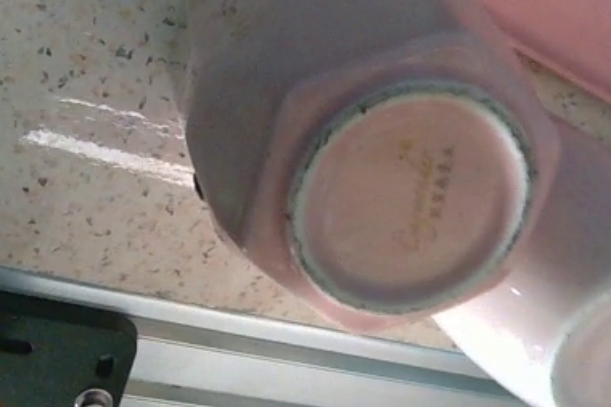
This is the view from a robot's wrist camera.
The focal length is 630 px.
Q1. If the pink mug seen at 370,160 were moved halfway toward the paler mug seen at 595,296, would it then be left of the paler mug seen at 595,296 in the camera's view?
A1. yes

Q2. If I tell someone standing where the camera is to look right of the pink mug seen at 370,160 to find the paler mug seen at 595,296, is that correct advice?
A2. yes

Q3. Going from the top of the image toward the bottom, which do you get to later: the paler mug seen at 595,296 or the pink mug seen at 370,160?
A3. the paler mug

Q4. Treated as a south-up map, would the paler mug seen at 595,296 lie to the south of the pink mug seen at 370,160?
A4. no

